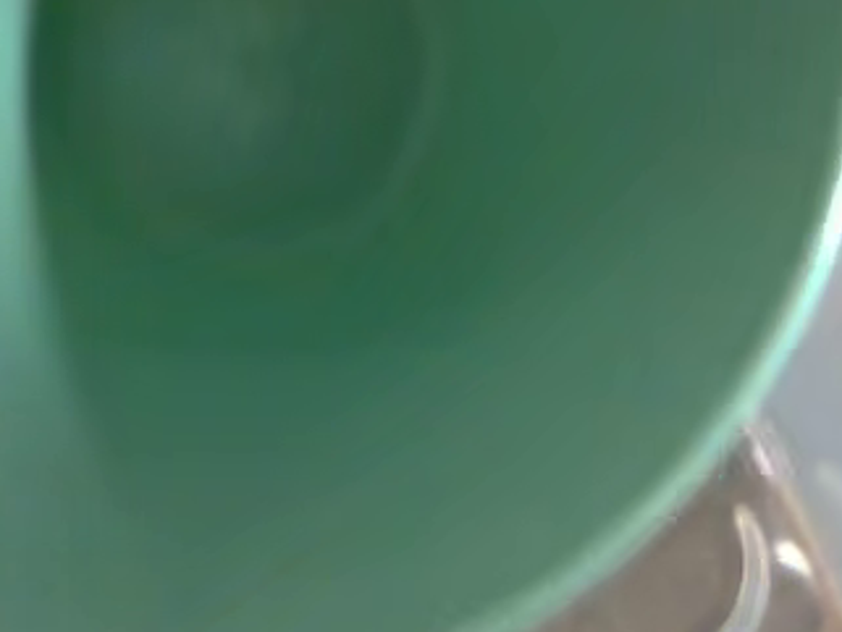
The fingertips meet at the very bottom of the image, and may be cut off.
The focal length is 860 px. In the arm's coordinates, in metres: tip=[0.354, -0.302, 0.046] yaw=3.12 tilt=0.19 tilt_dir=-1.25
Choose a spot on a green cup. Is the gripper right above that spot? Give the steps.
Green cup: at (203, 200)
Going straight down, the gripper lands at: (359, 433)
Error right in the picture ≈ -0.026 m
Error up in the picture ≈ 0.038 m
Picture right, in the arm's axes = (cos(yaw), sin(yaw)) = (cos(3.12), sin(3.12)) = (-1.000, 0.022)
Picture up, in the arm's axes = (-sin(yaw), cos(yaw)) = (-0.022, -1.000)
Move = error right · picture right + error up · picture up = -0.026 · (-1.000, 0.022) + 0.038 · (-0.022, -1.000) = (0.025, -0.039) m
Goal = tip + move = (0.354, -0.302) + (0.025, -0.039) = (0.379, -0.341) m
Length of the move = √(0.025² + (-0.039)²) = 0.046 m
Lined up (within 0.02 m)? 0.046 ≥ 0.02, so no
